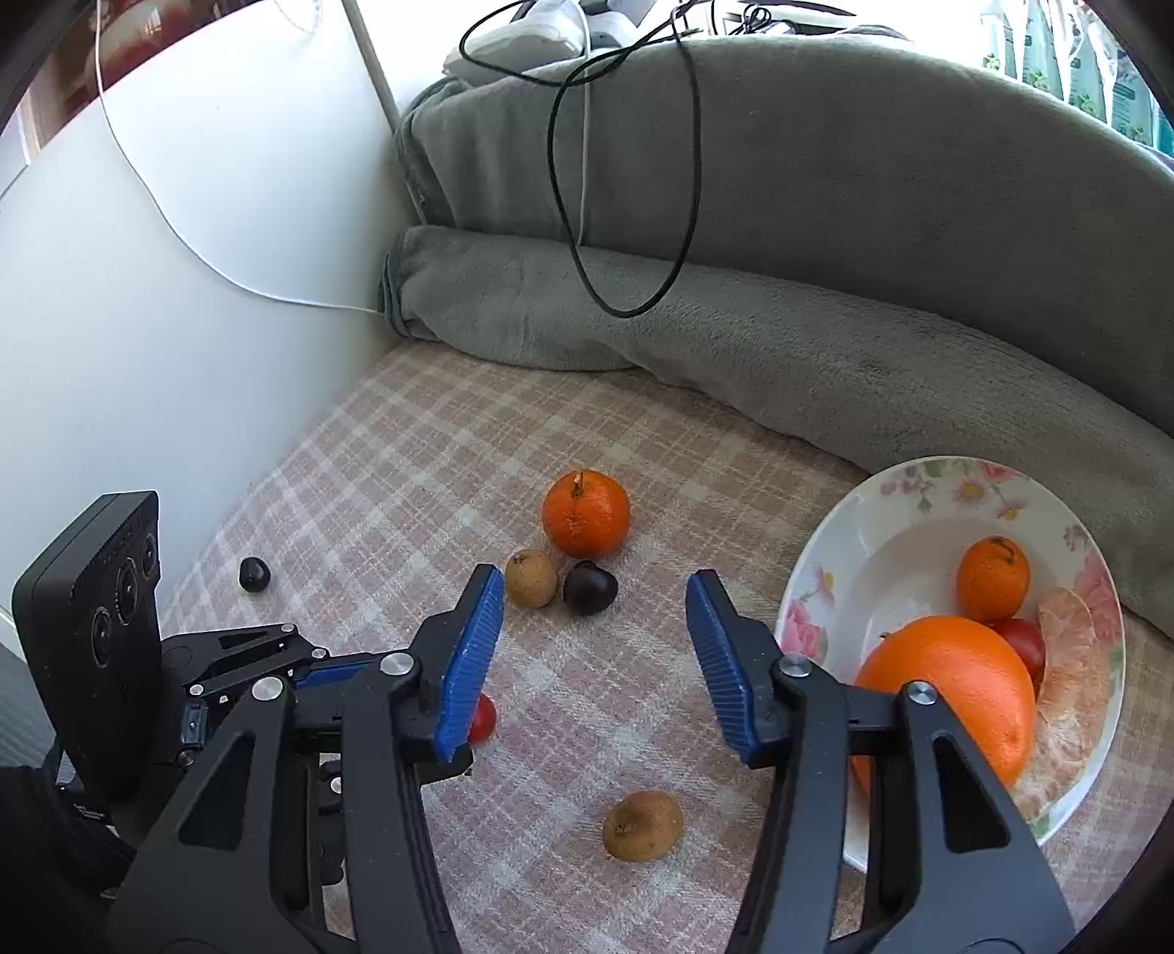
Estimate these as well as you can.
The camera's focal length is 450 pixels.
- Which is it for the brown longan @ (643,815) to reach the dark plum @ (589,588): farther from the camera, or closer to it?
- Farther
- Seen from the wrist camera, is moving the brown longan @ (643,815) toward the flowered plate @ (830,558) a move to the right or to the left?
- Right
- From this view, does the dark plum @ (589,588) appear narrower than 1cm? (Y/N)
- N
- The flowered plate @ (830,558) stays where it is. Does the dark plum @ (589,588) need to be moved left or right to reach it?
- Right
- Which vertical direction in the frame gets the brown longan @ (643,815) over to the flowered plate @ (830,558)?
- Up
- In this photo, which way must the brown longan @ (643,815) travel vertically to reach the dark plum @ (589,588): up or down?
- Up
